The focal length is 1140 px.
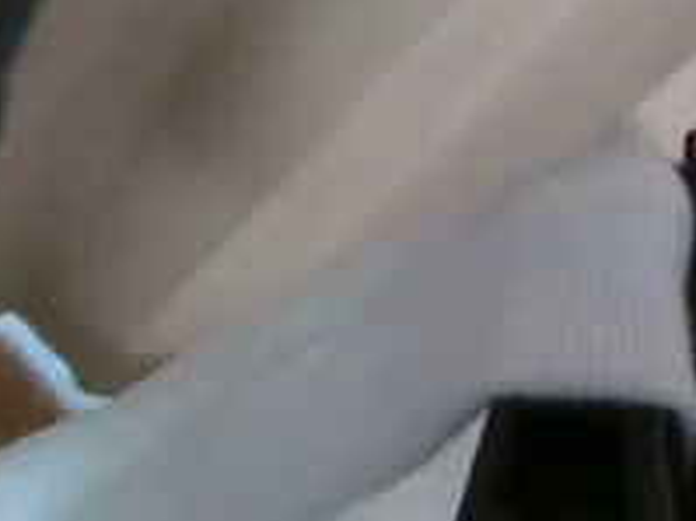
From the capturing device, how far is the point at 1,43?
0.520 meters

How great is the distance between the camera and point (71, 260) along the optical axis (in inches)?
48.87

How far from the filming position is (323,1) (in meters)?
0.839

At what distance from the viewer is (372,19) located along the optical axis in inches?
32.82

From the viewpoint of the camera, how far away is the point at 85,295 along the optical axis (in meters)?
1.272

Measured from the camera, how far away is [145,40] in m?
0.928

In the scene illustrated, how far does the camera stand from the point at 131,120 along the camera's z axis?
3.371 ft

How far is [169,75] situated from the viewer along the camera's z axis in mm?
962

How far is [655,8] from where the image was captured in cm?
74.2
